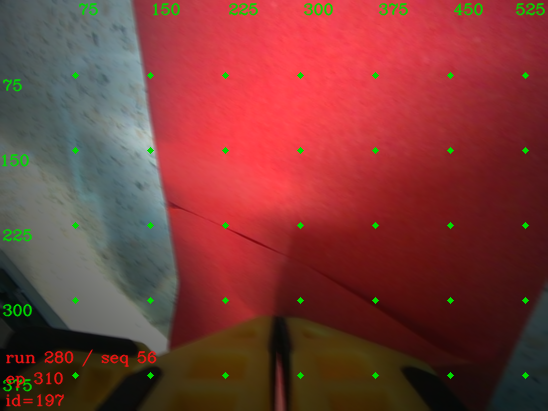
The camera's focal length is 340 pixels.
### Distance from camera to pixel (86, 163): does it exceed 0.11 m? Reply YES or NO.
YES

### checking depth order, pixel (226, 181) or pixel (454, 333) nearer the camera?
pixel (454, 333)

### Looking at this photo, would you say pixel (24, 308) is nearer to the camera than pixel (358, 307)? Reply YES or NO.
NO

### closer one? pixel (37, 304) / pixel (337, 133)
pixel (337, 133)

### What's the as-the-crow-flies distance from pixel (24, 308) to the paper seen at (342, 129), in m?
0.463

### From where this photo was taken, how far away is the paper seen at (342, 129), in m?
0.061

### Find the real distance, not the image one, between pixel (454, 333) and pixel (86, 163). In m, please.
0.149

